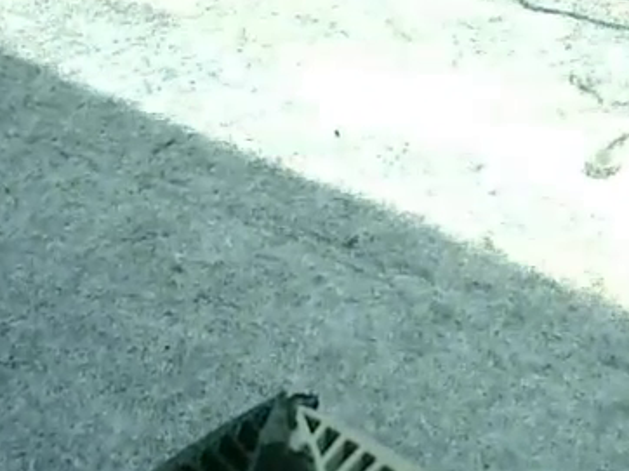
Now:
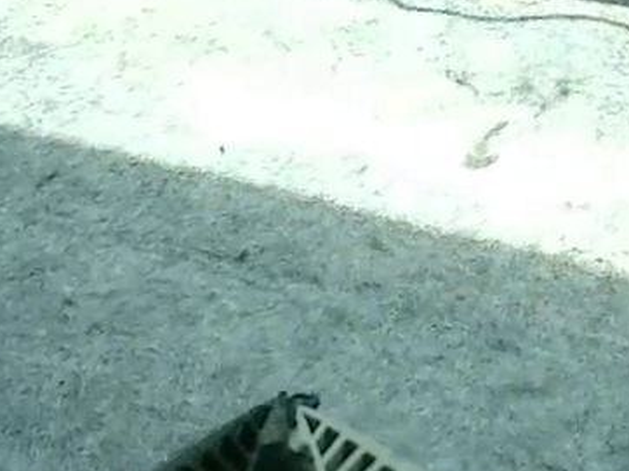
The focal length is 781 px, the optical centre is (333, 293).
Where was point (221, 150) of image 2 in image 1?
[336, 134]
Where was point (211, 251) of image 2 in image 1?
[320, 234]
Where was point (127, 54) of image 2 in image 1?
[248, 30]
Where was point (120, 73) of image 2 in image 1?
[240, 48]
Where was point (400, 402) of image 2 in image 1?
[504, 406]
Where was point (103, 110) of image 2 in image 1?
[221, 83]
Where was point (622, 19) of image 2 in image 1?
out of view
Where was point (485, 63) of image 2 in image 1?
[612, 71]
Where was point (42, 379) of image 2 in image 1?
[148, 341]
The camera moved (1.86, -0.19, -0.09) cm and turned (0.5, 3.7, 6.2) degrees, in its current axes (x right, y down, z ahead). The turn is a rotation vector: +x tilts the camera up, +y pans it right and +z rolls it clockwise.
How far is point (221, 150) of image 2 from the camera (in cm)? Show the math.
In image 1: (336, 134)
Lens distortion: small
Corrected for the turn = (336, 134) rotated by (-0.5, -3.7, -6.2) degrees = (269, 144)
Shift in x = 269 − 221 = 48 px
Pixels from centre = 269 − 333 = -64 px
Depth = (focal length × move right − pixels from centre × move ahead) / shift = (781 × 1.86 − (-64) × (-0.09)) / 48 = (1452.66 − 5.76) / 48 = 1446.9 / 48 = 30.1 cm
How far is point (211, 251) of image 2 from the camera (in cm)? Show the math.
In image 1: (320, 234)
Lens distortion: small
Corrected for the turn = (320, 234) rotated by (-0.5, -3.7, -6.2) degrees = (264, 245)
Shift in x = 264 − 211 = 53 px
Pixels from centre = 264 − 333 = -69 px
Depth = (focal length × move right − pixels from centre × move ahead) / shift = (781 × 1.86 − (-69) × (-0.09)) / 53 = (1452.66 − 6.21) / 53 = 1446.45 / 53 = 27.3 cm
